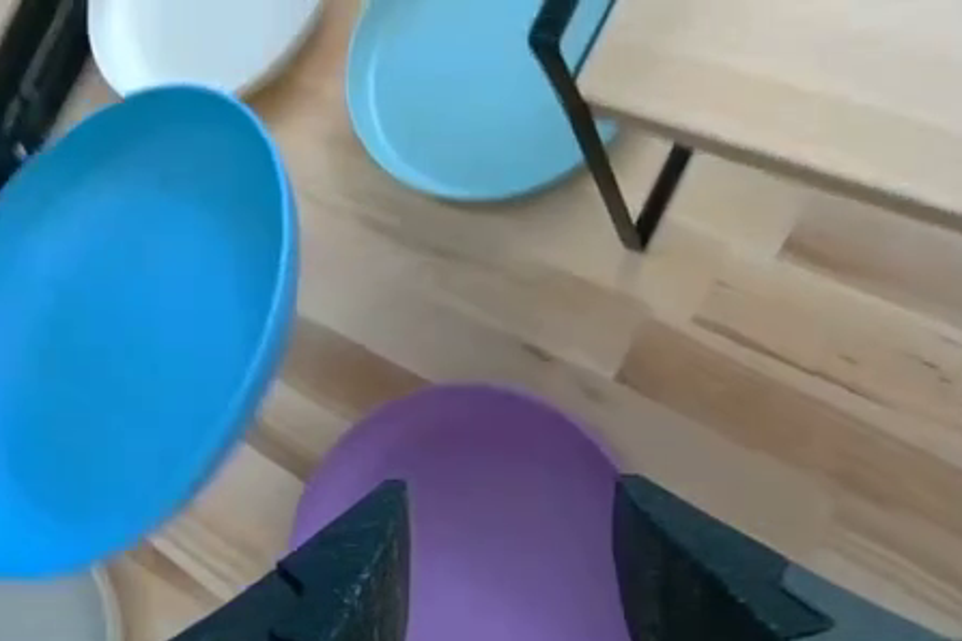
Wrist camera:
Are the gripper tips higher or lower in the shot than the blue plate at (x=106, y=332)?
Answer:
Lower
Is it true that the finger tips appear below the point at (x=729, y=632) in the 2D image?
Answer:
No
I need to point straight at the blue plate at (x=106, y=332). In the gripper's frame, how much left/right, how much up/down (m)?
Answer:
Left by 0.153 m, then down by 0.023 m
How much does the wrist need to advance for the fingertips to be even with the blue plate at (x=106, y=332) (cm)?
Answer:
~18.2 cm
